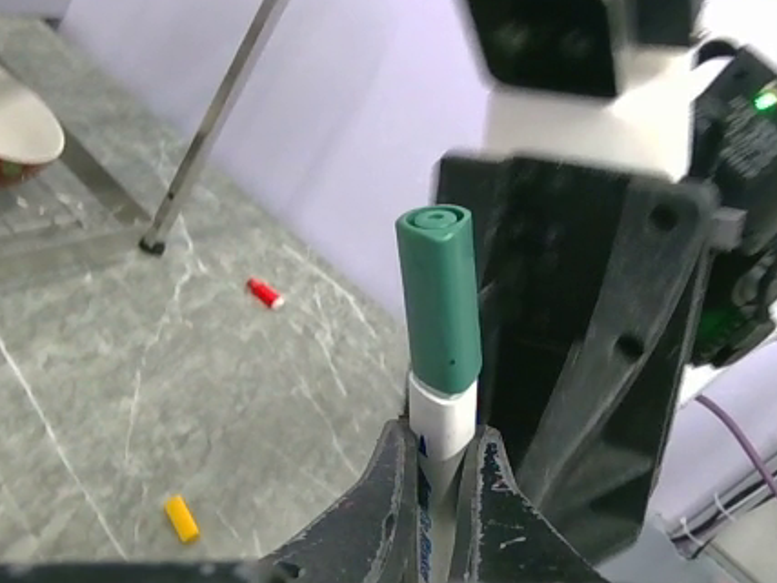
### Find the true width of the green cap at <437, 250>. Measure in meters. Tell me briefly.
Measured across, the green cap at <437, 250> comes to 0.011m.

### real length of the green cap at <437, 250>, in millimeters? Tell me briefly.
At its longest, the green cap at <437, 250> measures roughly 33mm.

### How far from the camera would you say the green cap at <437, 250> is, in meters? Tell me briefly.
The distance between the lens and the green cap at <437, 250> is 0.109m.

